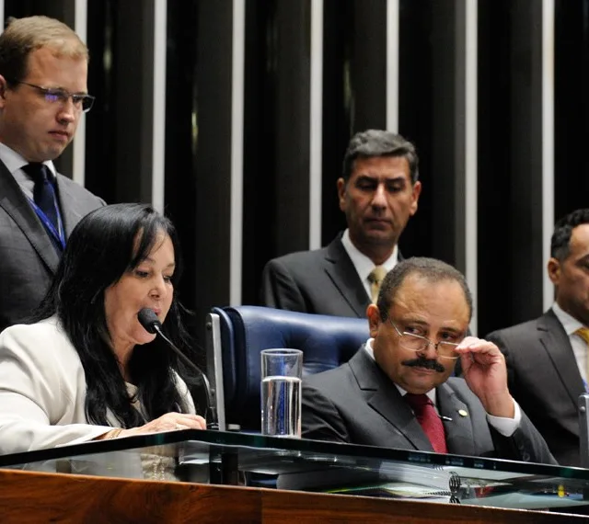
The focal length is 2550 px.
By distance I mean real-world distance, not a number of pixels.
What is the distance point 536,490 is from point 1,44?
282 centimetres

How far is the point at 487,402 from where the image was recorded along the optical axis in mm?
5500

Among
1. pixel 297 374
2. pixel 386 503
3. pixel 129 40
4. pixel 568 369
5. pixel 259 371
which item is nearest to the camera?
pixel 386 503

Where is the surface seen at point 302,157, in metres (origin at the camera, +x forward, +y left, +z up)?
(8.87, -0.03, 0.36)

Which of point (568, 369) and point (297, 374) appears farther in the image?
point (568, 369)

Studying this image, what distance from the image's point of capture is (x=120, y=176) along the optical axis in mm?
8414

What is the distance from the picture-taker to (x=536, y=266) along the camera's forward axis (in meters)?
9.31

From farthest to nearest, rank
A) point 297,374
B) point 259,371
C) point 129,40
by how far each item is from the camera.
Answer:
point 129,40, point 259,371, point 297,374

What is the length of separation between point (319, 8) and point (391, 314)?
3610 mm

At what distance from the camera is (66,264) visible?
4.90 metres

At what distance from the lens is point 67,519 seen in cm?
300

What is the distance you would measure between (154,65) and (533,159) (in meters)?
1.70

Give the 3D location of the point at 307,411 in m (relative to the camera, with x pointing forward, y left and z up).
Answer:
(5.36, -0.03, -0.31)

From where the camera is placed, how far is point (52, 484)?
3014mm

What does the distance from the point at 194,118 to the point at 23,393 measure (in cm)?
425

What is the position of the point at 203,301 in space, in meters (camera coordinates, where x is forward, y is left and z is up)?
(8.66, 0.31, -0.14)

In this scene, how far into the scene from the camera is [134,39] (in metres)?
8.43

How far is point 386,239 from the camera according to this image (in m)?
7.39

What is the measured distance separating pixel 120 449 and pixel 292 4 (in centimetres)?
599

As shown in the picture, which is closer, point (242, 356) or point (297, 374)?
point (297, 374)

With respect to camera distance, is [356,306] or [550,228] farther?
[550,228]

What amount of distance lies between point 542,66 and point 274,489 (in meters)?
6.42

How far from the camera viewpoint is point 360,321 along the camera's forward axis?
6.13 metres
